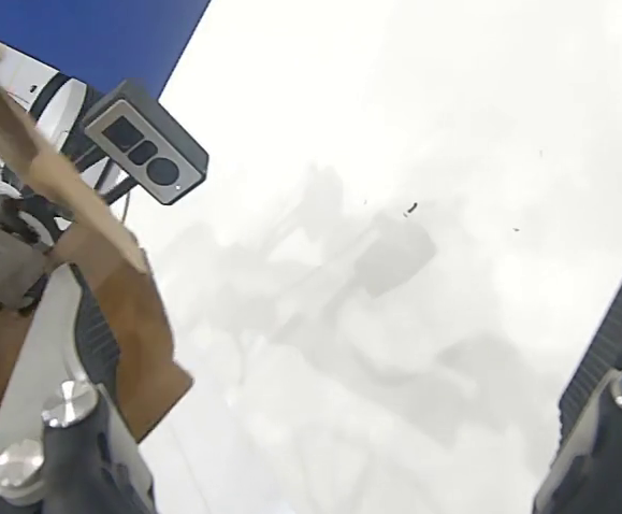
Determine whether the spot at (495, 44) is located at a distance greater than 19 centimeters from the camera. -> yes
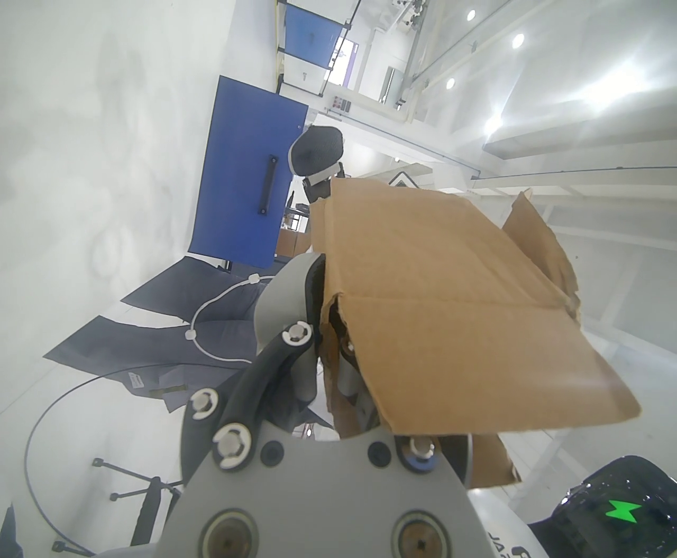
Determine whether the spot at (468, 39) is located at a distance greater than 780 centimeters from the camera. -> no
